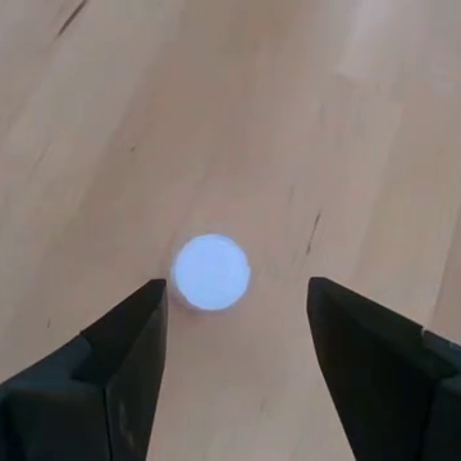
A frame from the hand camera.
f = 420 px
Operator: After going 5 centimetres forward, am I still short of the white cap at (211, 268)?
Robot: no
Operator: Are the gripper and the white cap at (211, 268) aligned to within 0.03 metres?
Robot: yes
